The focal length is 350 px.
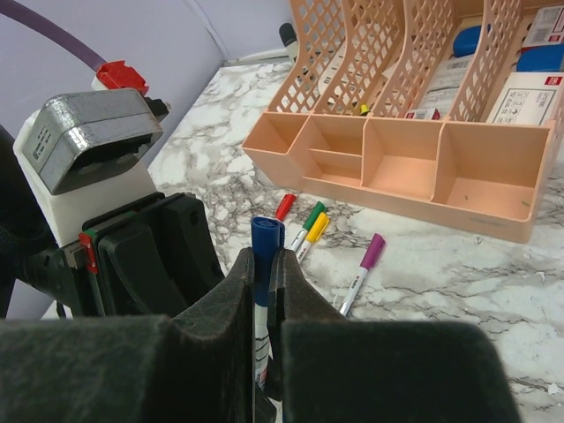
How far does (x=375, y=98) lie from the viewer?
1.641 feet

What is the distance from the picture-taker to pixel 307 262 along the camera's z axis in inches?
16.59

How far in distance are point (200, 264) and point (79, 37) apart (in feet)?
2.132

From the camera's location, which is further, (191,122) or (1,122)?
(191,122)

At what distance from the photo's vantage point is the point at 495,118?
350mm

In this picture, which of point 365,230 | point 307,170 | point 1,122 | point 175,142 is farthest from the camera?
point 175,142

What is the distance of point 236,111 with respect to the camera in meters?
0.684

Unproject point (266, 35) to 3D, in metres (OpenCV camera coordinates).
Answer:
(-0.033, -0.368, 0.726)

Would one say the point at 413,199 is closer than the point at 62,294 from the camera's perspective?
No

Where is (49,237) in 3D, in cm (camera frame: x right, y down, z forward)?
(-13.8, 1.5, 20.5)

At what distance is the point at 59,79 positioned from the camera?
622 mm

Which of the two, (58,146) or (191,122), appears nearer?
(58,146)

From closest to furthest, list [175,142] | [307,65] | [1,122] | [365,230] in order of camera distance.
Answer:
[365,230], [307,65], [1,122], [175,142]

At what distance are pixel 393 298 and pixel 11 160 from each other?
0.325 metres

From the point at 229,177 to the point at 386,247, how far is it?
301 mm

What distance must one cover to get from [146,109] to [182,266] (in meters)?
0.085

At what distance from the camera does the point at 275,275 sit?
0.109m

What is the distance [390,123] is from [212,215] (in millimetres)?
313

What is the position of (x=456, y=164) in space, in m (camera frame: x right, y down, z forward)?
(0.182, -0.049, 0.360)

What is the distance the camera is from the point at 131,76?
16.6 cm

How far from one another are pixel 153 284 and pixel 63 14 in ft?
2.190

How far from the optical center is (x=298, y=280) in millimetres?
105

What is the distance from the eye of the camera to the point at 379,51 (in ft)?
1.663
